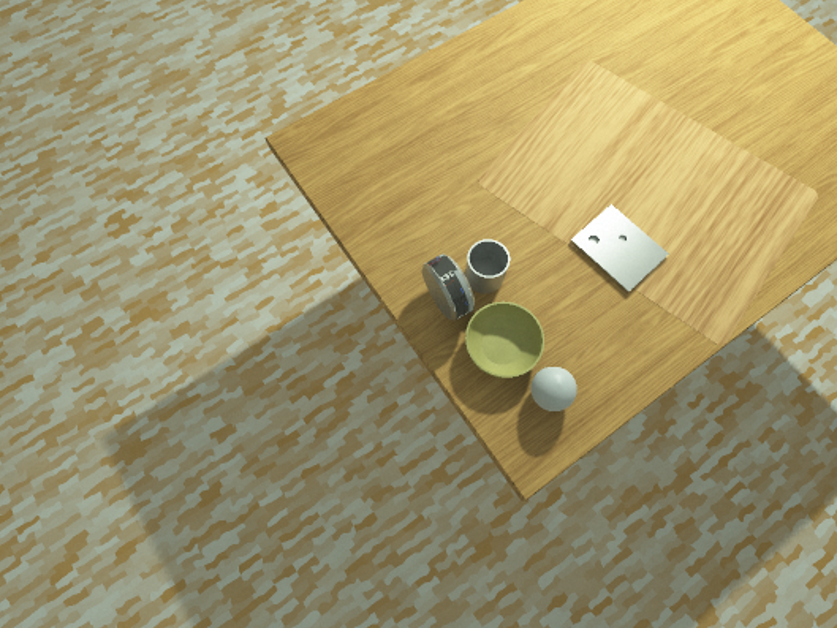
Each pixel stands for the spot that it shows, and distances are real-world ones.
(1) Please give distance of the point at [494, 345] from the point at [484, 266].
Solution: 119 mm
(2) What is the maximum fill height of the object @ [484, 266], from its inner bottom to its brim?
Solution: 51 mm
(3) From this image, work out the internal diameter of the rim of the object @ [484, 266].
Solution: 51 mm
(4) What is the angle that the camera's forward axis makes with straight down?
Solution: 20°
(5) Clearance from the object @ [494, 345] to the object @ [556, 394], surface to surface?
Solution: 9 mm
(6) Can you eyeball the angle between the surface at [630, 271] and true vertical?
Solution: 90°
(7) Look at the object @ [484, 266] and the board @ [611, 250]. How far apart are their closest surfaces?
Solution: 110 mm
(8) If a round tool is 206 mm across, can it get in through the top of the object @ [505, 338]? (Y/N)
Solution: N
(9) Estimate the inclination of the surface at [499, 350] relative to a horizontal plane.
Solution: 0°
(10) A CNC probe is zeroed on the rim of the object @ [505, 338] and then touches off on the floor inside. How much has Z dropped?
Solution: 32 mm
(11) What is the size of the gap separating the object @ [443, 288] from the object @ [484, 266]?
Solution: 20 mm
